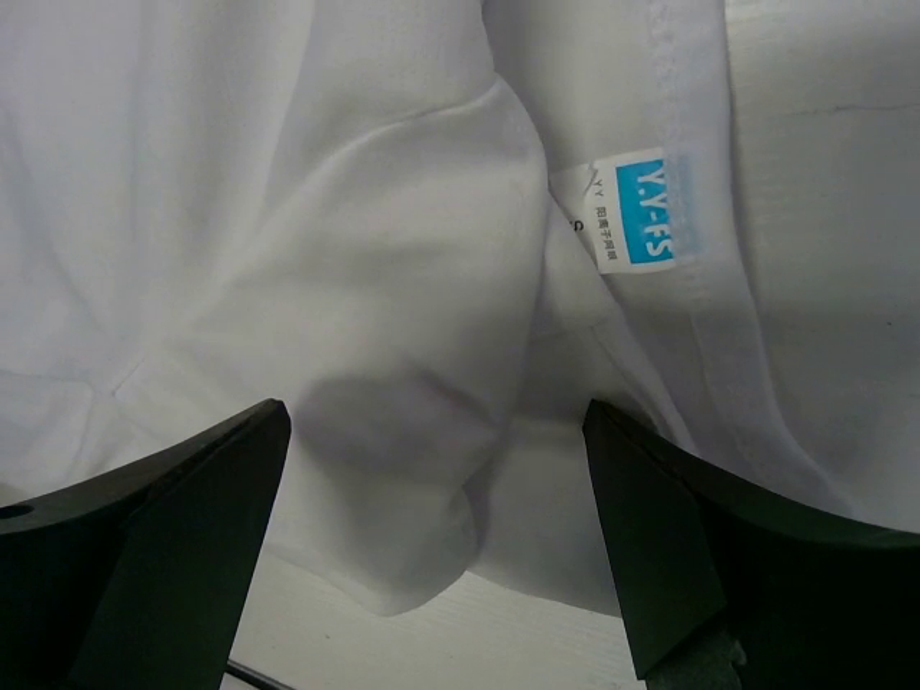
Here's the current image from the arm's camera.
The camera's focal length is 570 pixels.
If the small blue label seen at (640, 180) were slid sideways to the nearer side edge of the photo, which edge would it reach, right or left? right
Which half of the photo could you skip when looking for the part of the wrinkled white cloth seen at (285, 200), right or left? right
